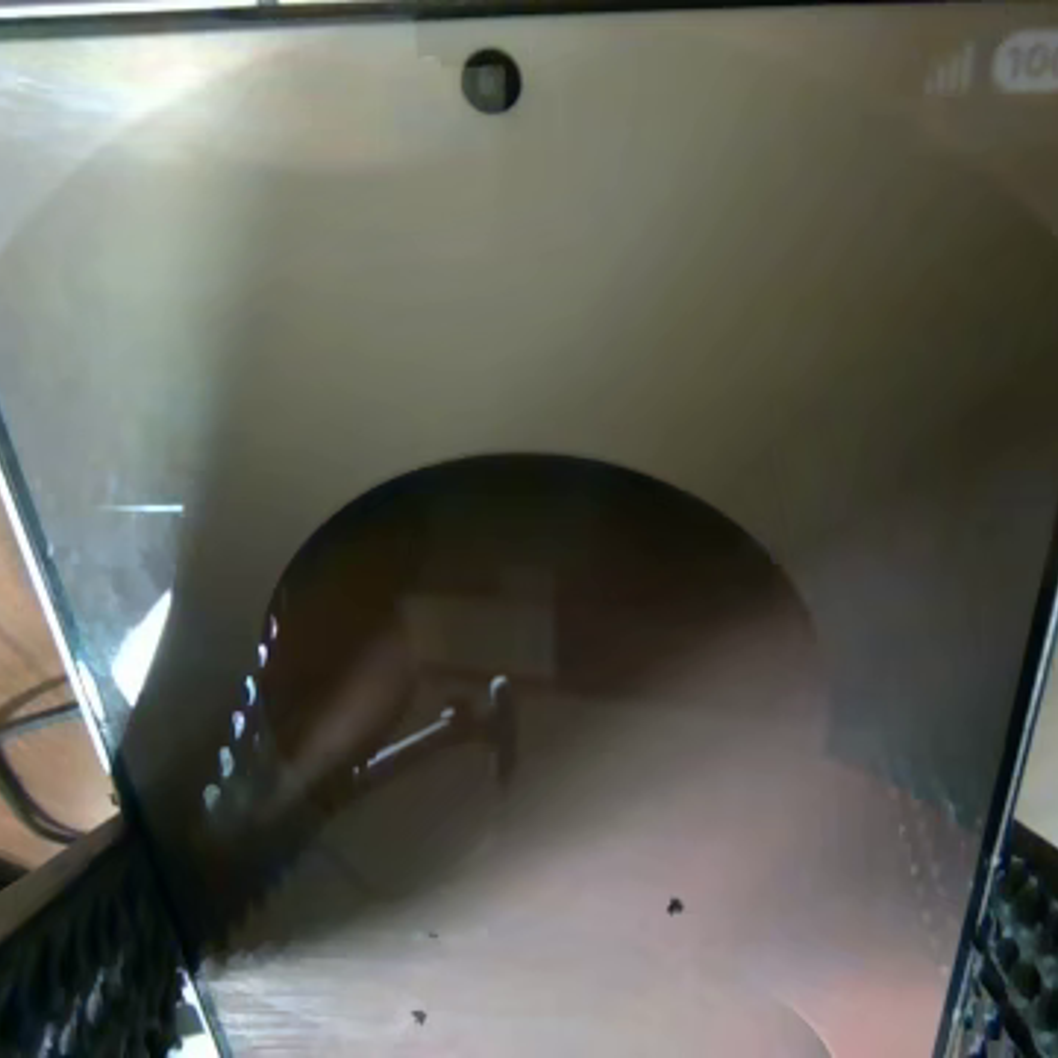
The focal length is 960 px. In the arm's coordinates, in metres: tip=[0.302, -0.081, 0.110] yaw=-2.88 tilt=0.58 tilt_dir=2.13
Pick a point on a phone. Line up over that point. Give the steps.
Phone: pixel (539, 333)
Where the gripper would land: (580, 868)
Offset right in the picture: about 0.001 m
Offset up in the picture: about 0.050 m
Picture right, in the arm's axes = (cos(yaw), sin(yaw)) = (cos(-2.88), sin(-2.88)) = (-0.966, -0.259)
Picture up, in the arm's axes = (-sin(yaw), cos(yaw)) = (0.259, -0.966)
Move = offset right * picture right + offset up * picture up = 0.001 * (-0.966, -0.259) + 0.050 * (0.259, -0.966) = (0.012, -0.049) m
Target = tip + move = (0.302, -0.081) + (0.012, -0.049) = (0.314, -0.130) m
Distance to move = sqrt(0.012^2 + (-0.049)^2) = 0.050 m
Lined up to begin with (within 0.02 m)? 0.050 >= 0.02, so no
